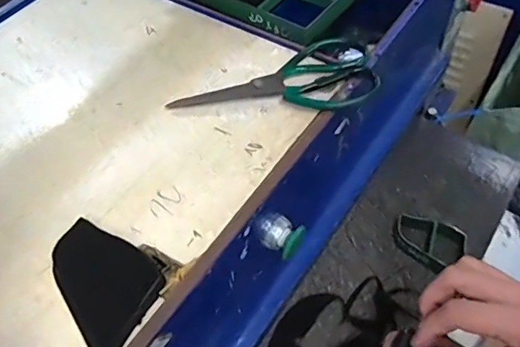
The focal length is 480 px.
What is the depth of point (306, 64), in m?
0.487
